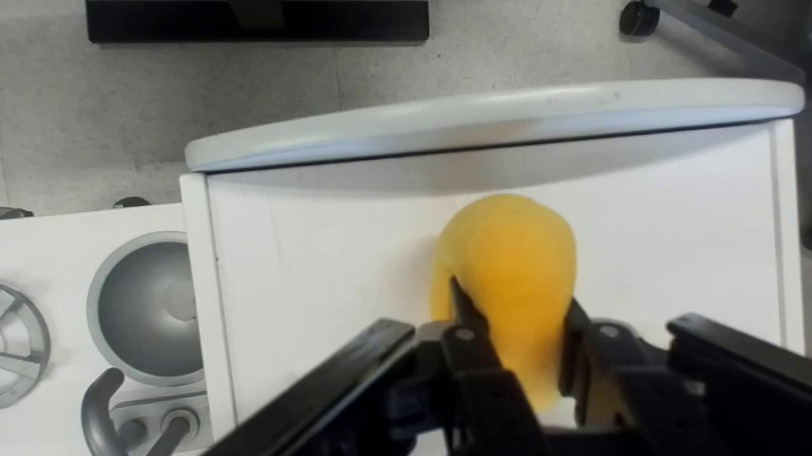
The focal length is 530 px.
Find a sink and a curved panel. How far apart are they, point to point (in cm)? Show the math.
Sink: at (150, 306), depth ≈ 58.5 cm
Curved panel: at (490, 117), depth ≈ 16.0 cm
Difference across the image ≈ 33.5 cm
Depth difference = 58.5 − 16.0 = 42.5 cm
Total distance = √(difference across the image² + depth difference²) = √(33.5² + 42.5²) = 54.1 cm
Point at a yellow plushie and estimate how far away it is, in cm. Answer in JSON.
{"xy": [512, 256], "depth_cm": 15.9}
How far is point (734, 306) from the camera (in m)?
0.232
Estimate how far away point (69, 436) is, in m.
0.551
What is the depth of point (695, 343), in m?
0.119
